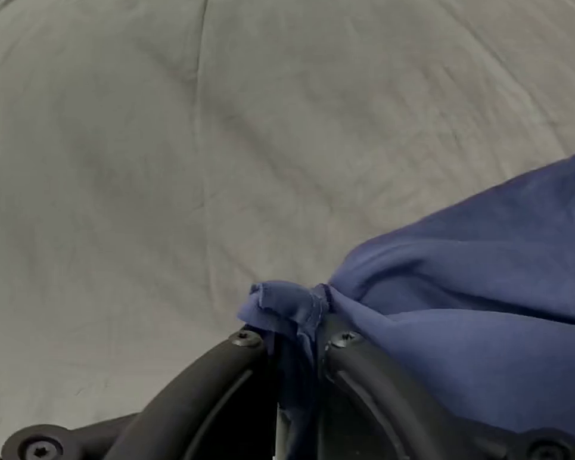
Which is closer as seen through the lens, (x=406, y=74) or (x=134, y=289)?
(x=134, y=289)

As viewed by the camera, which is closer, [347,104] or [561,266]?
[561,266]

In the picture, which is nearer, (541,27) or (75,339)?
(75,339)

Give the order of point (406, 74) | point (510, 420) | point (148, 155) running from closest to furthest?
point (510, 420) → point (148, 155) → point (406, 74)

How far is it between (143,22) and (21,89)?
0.12m

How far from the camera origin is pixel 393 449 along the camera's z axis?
0.197ft

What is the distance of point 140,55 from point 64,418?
0.23m

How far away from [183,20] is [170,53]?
0.05 metres

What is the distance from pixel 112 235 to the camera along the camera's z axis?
5.52 inches

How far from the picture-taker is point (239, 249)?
0.449 feet

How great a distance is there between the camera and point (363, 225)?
0.14m

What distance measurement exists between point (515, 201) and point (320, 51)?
0.500 ft

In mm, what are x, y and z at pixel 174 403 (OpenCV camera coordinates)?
(-25, 39, 67)

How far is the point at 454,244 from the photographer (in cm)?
12.4

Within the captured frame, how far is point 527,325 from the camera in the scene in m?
0.11

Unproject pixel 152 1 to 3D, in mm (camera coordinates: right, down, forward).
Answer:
(-135, -215, 260)

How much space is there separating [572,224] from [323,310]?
0.13m

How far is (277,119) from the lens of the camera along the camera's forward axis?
0.17 m

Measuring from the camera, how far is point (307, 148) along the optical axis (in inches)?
6.34

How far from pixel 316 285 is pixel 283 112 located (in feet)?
0.32

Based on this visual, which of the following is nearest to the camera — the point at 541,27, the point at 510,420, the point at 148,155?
the point at 510,420

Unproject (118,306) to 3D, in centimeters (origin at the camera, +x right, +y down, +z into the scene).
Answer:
(-6.7, 3.3, 12.5)

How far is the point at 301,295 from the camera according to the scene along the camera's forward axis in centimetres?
10.7
